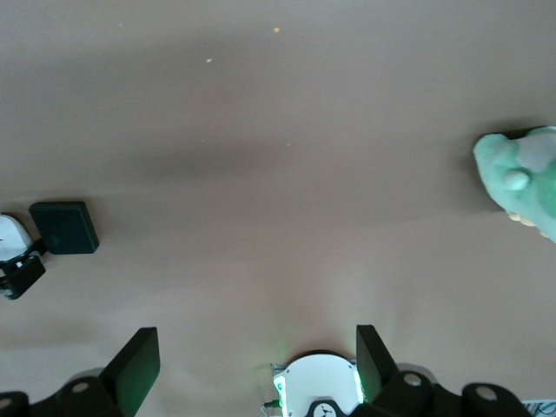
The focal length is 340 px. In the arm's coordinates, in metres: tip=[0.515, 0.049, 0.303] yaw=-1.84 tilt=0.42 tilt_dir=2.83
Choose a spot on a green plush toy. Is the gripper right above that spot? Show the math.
Green plush toy: pixel (518, 167)
Going straight down, the gripper lands at: (273, 133)
Gap right in the image: about 0.275 m
Gap up in the image: about -0.016 m
Image right, in the arm's axes = (cos(yaw), sin(yaw)) = (cos(-1.84), sin(-1.84)) = (-0.266, -0.964)
Image up, in the arm's axes = (-sin(yaw), cos(yaw)) = (0.964, -0.266)
Move = gap right * image right + gap up * image up = 0.275 * (-0.266, -0.964) + (-0.016) * (0.964, -0.266) = (-0.089, -0.261) m
New position = tip + move = (0.515, 0.049) + (-0.089, -0.261) = (0.426, -0.212) m
Distance to move = sqrt((-0.089)^2 + (-0.261)^2) = 0.276 m
Lined up (within 0.02 m)? 0.276 >= 0.02, so no
